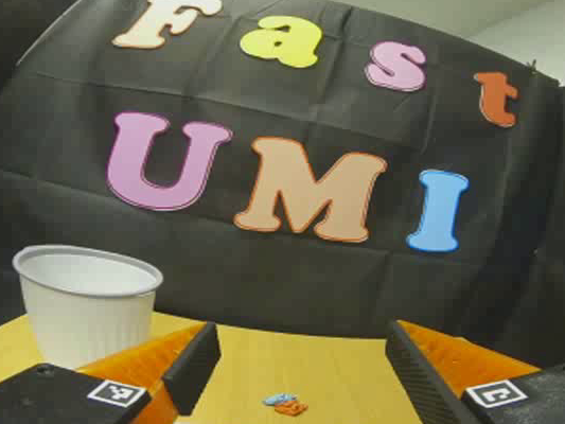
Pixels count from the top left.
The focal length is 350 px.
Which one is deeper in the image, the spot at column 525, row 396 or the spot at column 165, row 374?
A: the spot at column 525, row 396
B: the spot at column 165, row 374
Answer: B: the spot at column 165, row 374
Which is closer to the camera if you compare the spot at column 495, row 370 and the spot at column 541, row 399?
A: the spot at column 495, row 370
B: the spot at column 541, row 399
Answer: B: the spot at column 541, row 399
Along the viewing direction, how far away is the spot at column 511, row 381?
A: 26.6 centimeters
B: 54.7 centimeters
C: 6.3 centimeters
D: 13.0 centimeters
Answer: C: 6.3 centimeters
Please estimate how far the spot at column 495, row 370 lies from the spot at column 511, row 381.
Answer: 1.8 centimeters.
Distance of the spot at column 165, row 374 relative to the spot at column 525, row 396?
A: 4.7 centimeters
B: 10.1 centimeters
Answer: B: 10.1 centimeters
